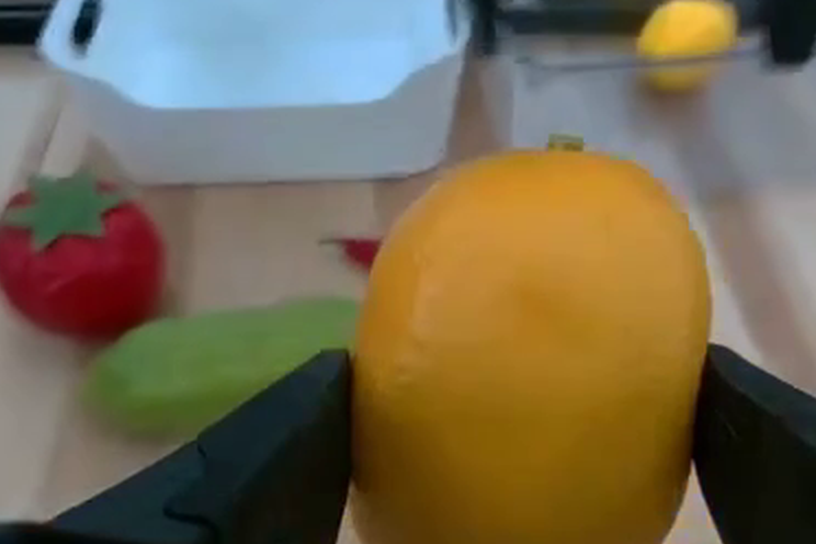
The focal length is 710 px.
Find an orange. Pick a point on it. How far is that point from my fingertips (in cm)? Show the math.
Where the fingertips would meet: at (522, 383), depth ≈ 10.9 cm
Orange: at (531, 389), depth ≈ 9.0 cm
Ahead = object depth - fingertip depth = 9.0 - 10.9 = -1.9 cm
Right of the fingertips ≈ -0.1 cm
Down from the fingertips ≈ -0.3 cm
Total distance = √(ahead² + right² + down²) = √((-1.9)² + (-0.1)² + (-0.3)²) = 1.9 cm
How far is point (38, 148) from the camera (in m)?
0.39
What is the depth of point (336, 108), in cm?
33.9
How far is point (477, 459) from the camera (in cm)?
9.1
